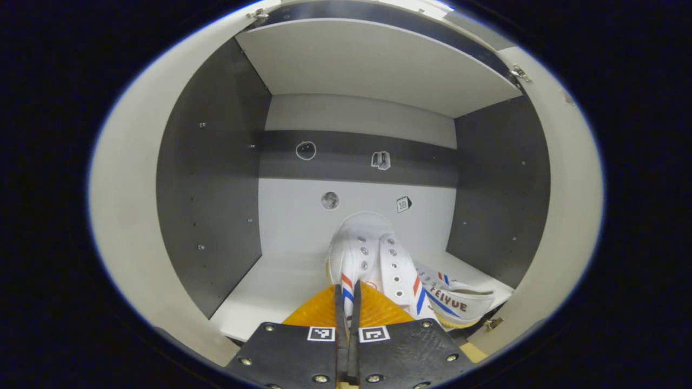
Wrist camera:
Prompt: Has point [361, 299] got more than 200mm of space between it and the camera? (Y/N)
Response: N

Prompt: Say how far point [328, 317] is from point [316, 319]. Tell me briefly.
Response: About 7mm apart.

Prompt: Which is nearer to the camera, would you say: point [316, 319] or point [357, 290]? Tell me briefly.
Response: Point [316, 319], it seems.

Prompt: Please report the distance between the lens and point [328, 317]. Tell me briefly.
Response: It's 79mm away.

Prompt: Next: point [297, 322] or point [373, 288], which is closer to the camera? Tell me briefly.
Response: Point [297, 322] sits closer.

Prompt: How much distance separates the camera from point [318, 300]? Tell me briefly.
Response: 98mm from the camera.

